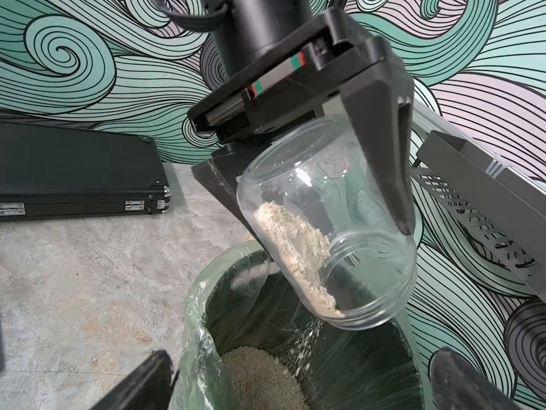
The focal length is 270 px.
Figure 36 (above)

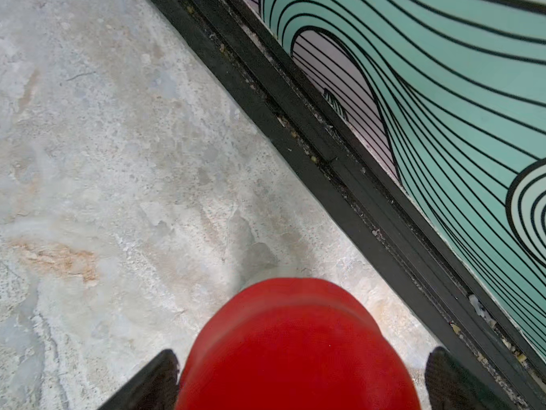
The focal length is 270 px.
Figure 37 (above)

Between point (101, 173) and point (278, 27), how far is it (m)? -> 0.170
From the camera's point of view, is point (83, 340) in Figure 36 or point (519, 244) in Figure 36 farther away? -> point (83, 340) in Figure 36
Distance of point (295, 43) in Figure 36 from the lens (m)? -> 0.116
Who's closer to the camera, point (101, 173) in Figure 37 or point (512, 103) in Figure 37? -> point (512, 103) in Figure 37
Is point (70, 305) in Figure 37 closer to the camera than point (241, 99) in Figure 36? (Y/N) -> N.
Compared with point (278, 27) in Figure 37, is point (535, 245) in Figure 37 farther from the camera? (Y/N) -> N.
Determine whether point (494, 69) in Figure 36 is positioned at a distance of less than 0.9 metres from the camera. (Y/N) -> Y.
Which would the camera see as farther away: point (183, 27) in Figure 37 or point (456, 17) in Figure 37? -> point (183, 27) in Figure 37
